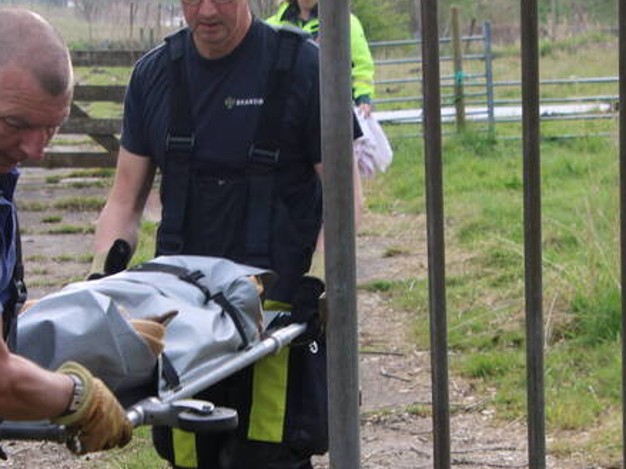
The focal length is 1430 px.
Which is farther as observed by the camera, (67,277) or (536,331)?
(67,277)

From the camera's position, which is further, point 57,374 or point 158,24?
point 158,24

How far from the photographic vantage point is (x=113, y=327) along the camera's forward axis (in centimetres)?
295

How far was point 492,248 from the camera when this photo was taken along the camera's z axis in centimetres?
1010

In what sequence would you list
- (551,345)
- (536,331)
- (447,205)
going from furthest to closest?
1. (447,205)
2. (551,345)
3. (536,331)

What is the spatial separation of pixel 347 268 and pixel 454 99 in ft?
52.1

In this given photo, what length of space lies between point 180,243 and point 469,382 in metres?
3.76

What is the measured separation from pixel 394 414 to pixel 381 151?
2027mm

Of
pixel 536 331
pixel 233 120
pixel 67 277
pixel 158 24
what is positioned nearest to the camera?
pixel 536 331

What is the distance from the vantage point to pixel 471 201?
12.5 m

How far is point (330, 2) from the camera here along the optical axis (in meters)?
2.69

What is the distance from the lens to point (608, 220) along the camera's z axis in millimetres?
9647

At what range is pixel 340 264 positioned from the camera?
110 inches

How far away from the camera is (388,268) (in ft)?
34.3

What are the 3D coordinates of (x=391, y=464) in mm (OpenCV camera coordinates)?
(329, 962, 5988)

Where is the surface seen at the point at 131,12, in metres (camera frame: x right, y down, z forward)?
(-3.01, -3.69, 23.95)

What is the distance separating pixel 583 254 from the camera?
8.59 meters

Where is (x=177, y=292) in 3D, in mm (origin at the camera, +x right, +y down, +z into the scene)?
(-303, 131, 3211)

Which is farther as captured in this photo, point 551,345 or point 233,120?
point 551,345

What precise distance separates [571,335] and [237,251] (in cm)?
434

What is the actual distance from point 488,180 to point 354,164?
11.1m

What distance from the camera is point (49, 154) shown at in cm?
1617

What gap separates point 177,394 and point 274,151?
3.14 feet
